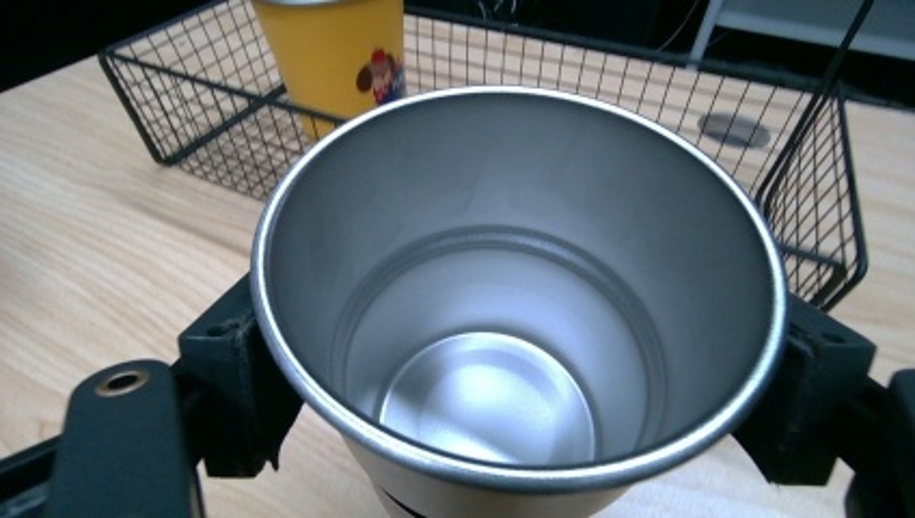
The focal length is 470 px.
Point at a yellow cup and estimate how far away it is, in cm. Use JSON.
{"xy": [335, 37], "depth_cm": 22.6}
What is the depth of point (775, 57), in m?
1.729
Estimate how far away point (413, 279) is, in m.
0.106
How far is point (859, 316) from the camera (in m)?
0.227
